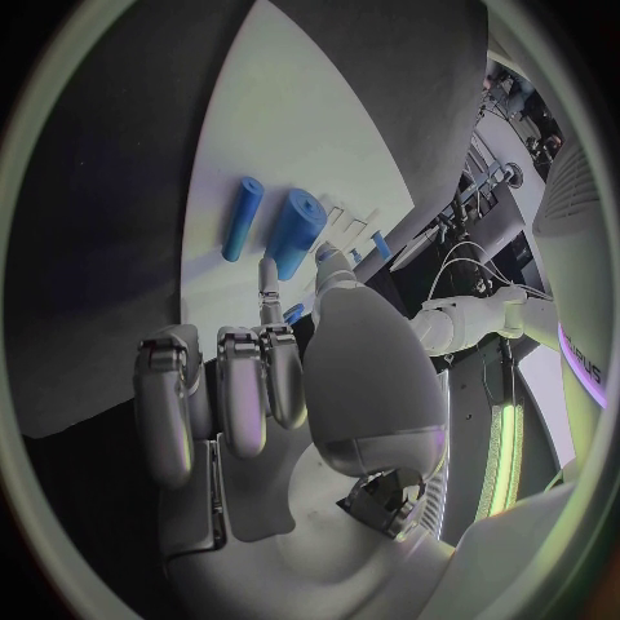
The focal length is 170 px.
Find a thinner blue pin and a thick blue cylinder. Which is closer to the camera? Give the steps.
Thinner blue pin: at (243, 217), depth ≈ 9.3 cm
Thick blue cylinder: at (293, 231), depth ≈ 11.7 cm
Depths: 9.3 < 11.7
Answer: thinner blue pin
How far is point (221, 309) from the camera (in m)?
0.19
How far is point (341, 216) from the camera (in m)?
0.16
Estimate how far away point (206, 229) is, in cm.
10.0
